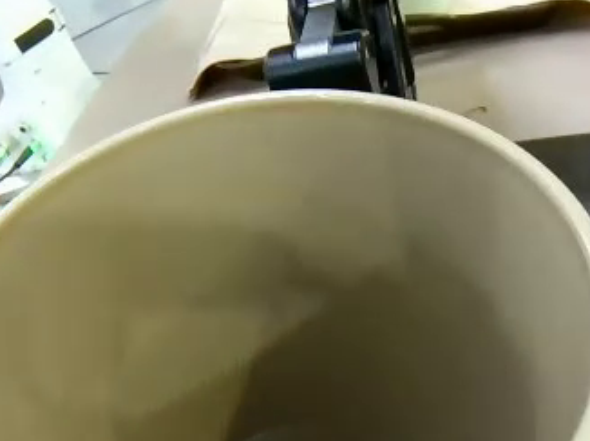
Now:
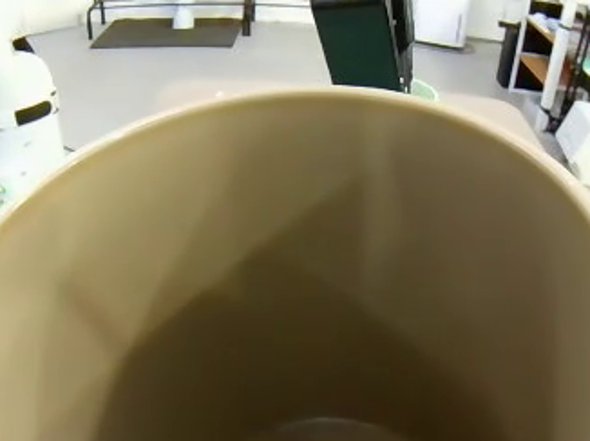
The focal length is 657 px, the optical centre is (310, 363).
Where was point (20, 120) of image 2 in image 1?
[23, 47]
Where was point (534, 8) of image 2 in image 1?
out of view
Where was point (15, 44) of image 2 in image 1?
out of view
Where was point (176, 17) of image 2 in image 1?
out of view
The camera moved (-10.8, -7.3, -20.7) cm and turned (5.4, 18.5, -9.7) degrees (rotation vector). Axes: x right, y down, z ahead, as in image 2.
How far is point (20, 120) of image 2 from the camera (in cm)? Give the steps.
Match in image 1: (23, 47)
Lens distortion: too large to triangulate
Depth by eye ≈ 81.3 cm
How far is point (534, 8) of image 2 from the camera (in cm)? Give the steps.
Match in image 1: out of view, so can't triangulate
Depth by eye ≈ 300.4 cm
